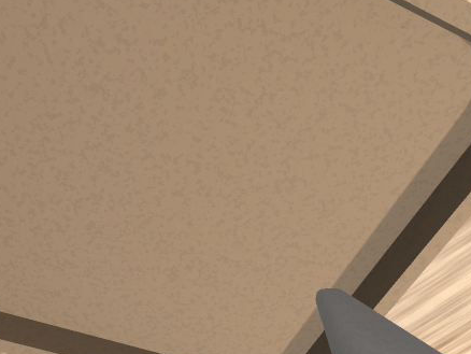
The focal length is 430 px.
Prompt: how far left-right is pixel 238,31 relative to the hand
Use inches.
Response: 1.3 to the right

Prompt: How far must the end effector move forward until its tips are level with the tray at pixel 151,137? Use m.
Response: 0.092

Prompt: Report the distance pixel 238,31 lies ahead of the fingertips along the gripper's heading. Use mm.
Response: 95

